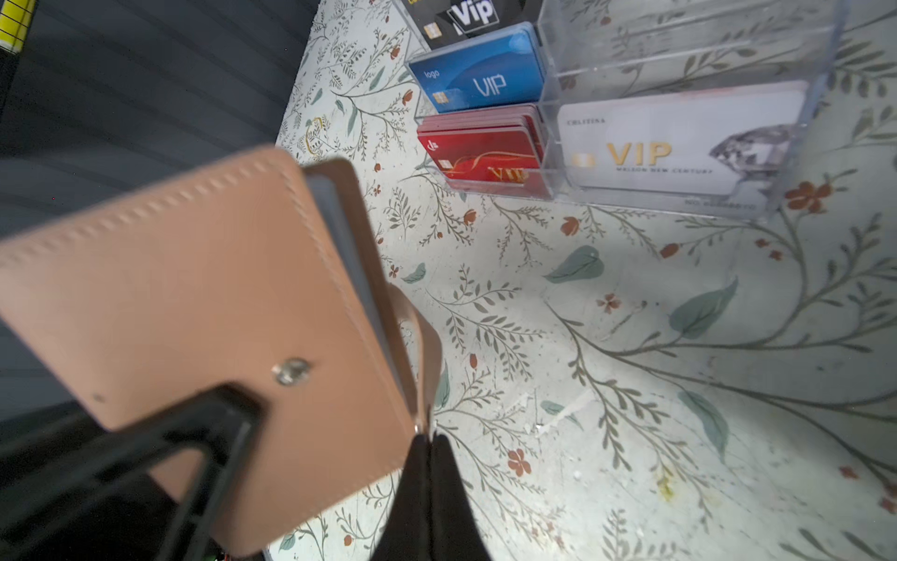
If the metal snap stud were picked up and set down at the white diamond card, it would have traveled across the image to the right.
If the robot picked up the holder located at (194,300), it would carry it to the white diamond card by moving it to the right in the frame.
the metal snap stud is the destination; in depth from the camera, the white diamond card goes closer
